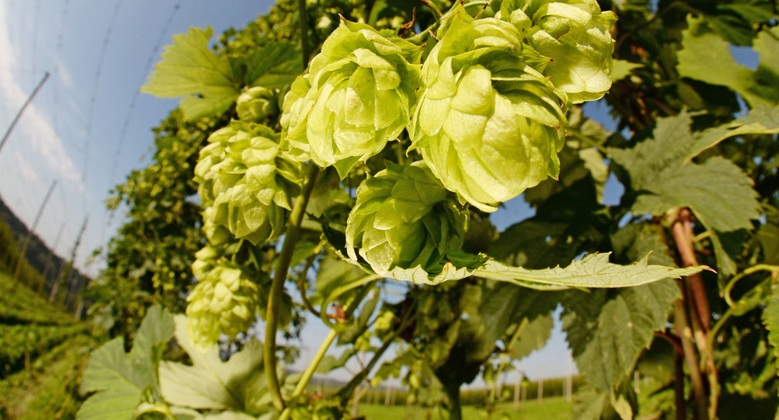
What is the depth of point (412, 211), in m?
0.119
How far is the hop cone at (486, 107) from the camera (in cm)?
9.0
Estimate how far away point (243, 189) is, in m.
0.155
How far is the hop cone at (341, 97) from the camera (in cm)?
10.3
